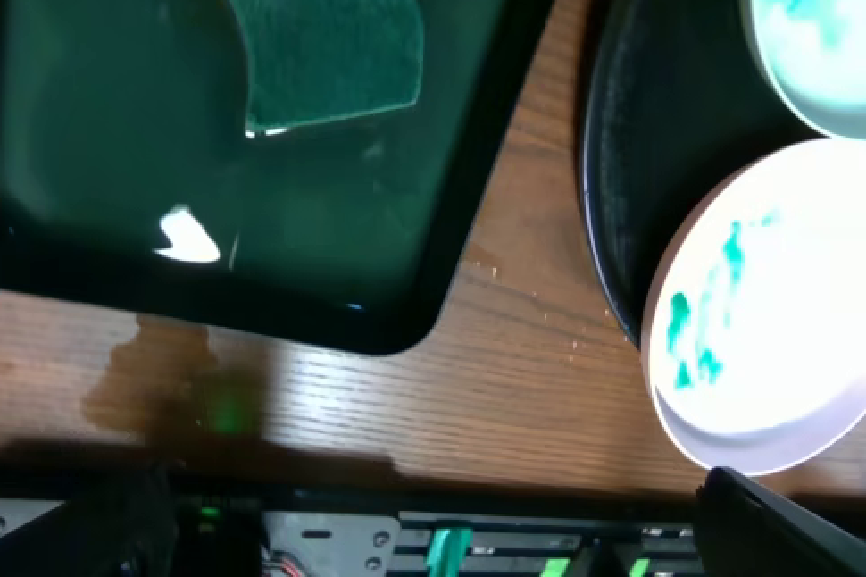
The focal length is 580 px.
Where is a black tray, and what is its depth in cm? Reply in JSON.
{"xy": [686, 115], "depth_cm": 27.5}
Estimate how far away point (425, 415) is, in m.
0.32
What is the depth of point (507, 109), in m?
0.23
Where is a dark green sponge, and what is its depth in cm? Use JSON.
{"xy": [329, 20], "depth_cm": 20.2}
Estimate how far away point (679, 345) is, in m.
0.31
